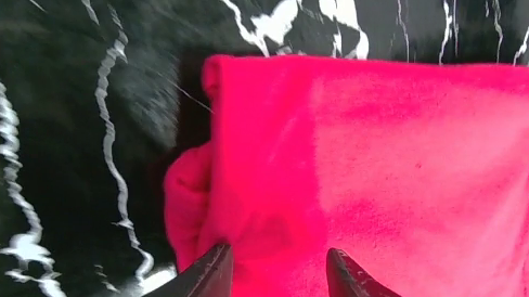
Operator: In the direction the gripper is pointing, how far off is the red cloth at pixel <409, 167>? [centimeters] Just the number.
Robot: 5
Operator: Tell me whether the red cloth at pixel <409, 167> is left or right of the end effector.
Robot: right
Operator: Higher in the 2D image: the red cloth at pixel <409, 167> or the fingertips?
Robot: the red cloth at pixel <409, 167>
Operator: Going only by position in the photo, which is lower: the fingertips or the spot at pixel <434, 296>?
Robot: the spot at pixel <434, 296>
